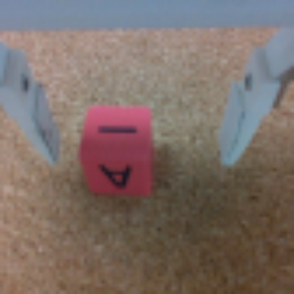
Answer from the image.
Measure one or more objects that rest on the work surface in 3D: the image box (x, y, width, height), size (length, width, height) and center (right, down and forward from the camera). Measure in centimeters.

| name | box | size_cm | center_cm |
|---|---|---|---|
| red cube block | [80, 105, 74, 91] | [3.6, 3.6, 3.6] | [-1.3, 0.3, 20.1] |

